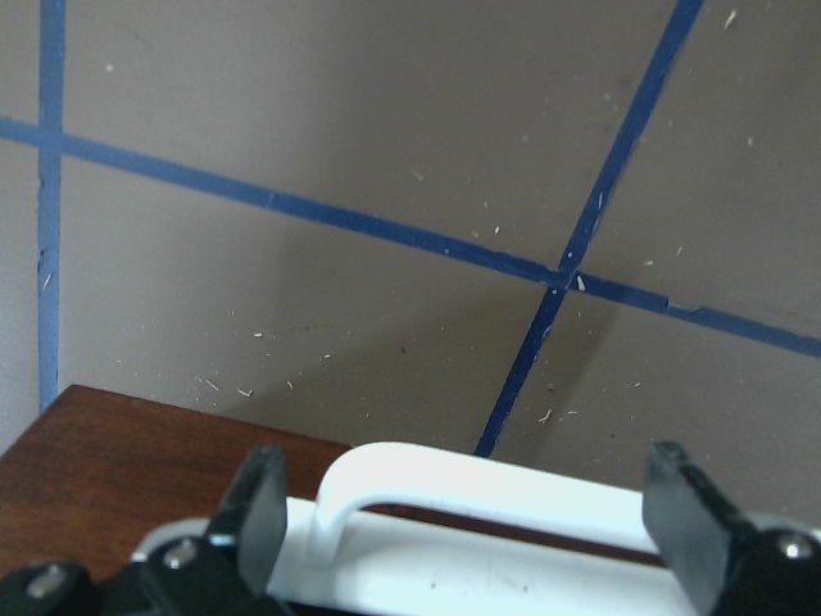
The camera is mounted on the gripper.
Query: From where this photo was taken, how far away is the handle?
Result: 149 mm
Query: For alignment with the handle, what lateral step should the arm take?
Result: 16 mm to the left
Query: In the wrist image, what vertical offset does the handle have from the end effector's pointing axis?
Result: 1 mm down
